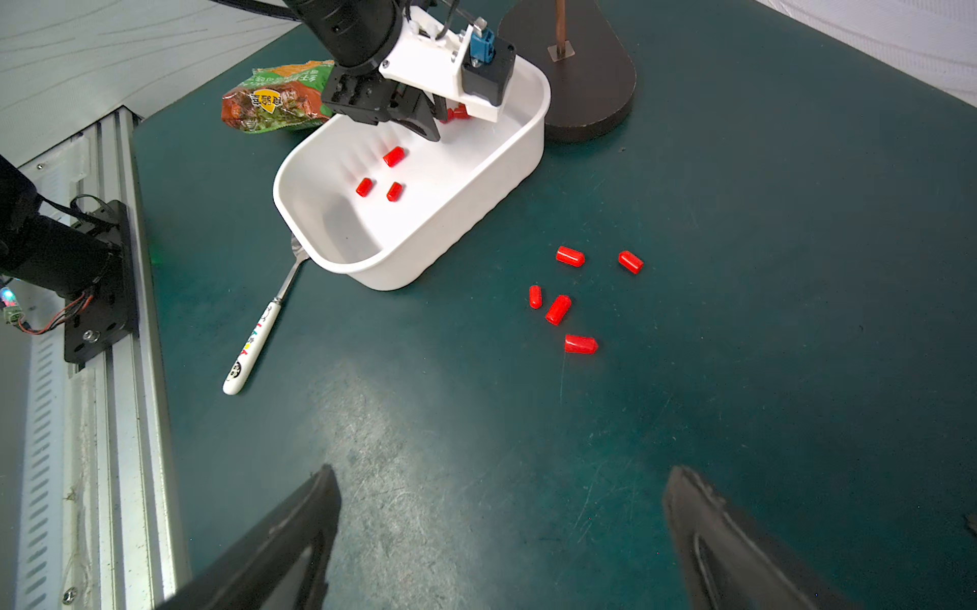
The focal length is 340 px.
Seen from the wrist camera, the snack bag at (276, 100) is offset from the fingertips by 0.24 metres to the left.
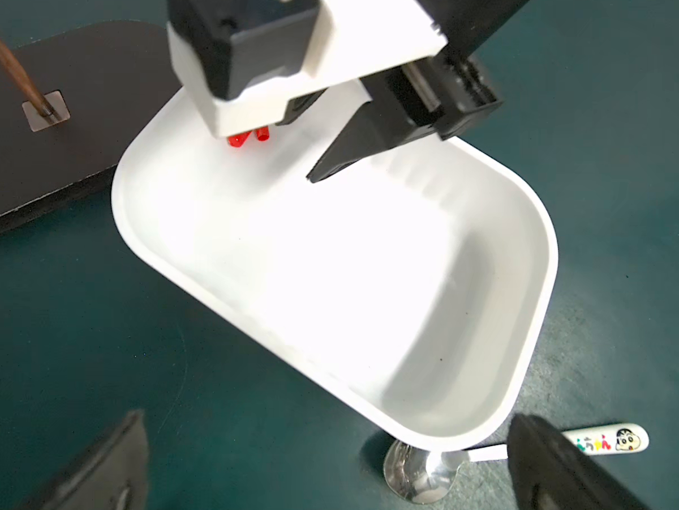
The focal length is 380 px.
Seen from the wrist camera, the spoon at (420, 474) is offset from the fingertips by 0.05 metres to the right.
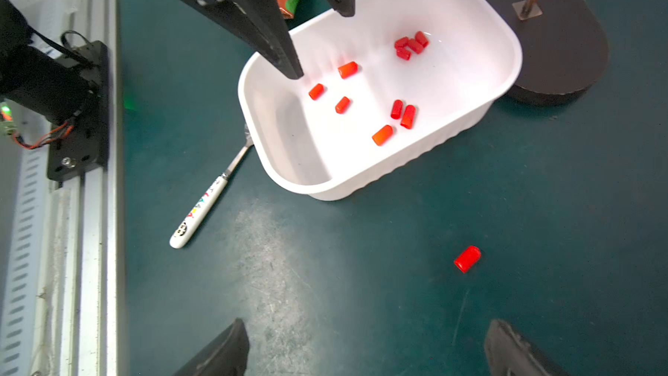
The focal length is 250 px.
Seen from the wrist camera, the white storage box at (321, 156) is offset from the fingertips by 0.05 metres to the left.
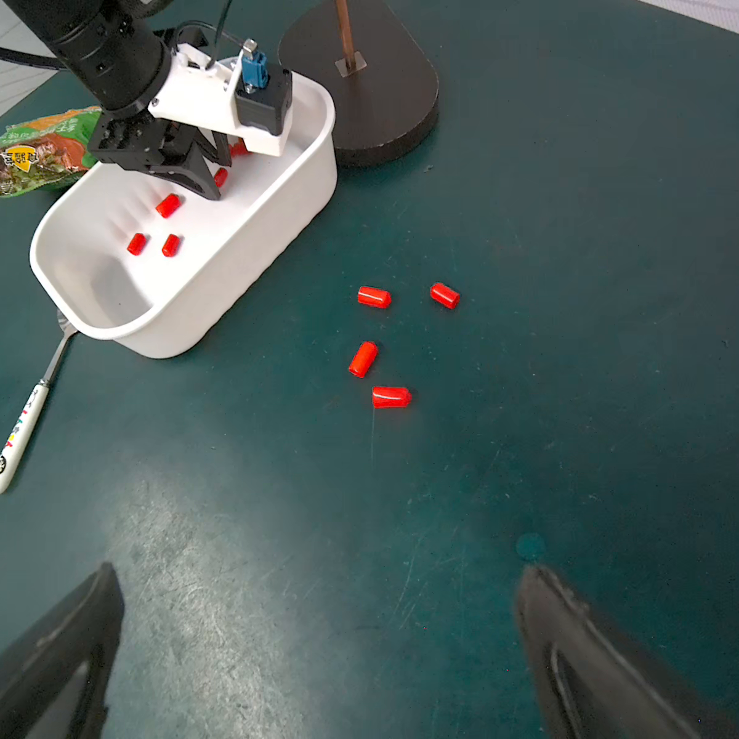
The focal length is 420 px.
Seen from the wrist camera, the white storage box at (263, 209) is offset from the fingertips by 0.04 metres to the left.
